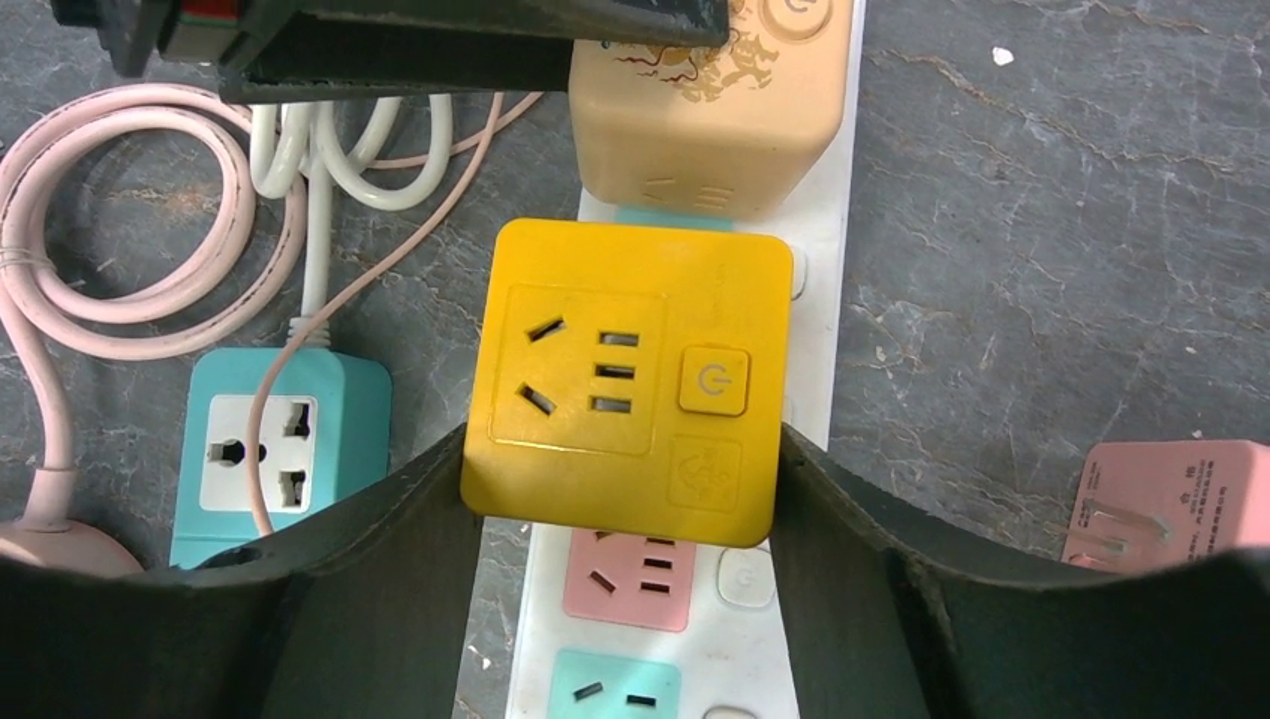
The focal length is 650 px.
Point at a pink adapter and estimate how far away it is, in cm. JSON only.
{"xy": [1174, 495], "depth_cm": 15.7}
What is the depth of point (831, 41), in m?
0.128
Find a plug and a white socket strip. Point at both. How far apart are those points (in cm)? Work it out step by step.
Plug: at (623, 441), depth ≈ 12.1 cm
White socket strip: at (730, 655), depth ≈ 16.9 cm
Difference across the image ≈ 6.8 cm
Depth difference = 16.9 − 12.1 = 4.8 cm
Total distance = √(difference across the image² + depth difference²) = √(6.8² + 4.8²) = 8.3 cm
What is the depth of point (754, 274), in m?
0.124
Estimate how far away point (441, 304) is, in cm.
22.0
